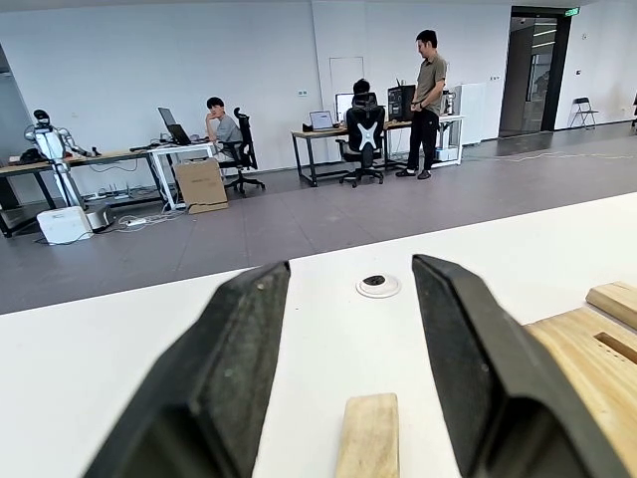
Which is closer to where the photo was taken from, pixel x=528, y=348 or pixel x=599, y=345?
Pixel x=528, y=348 is the nearer one.
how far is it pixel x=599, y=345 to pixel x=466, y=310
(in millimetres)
The distance is about 284 mm.
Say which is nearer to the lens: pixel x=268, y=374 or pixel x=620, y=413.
Pixel x=268, y=374 is closest.
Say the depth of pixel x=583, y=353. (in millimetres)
It's about 250 mm away.
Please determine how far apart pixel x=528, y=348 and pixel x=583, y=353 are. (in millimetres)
Just about 264 mm.
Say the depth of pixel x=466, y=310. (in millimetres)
Maybe 64 mm.
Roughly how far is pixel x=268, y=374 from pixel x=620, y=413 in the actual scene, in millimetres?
I get 255 mm.
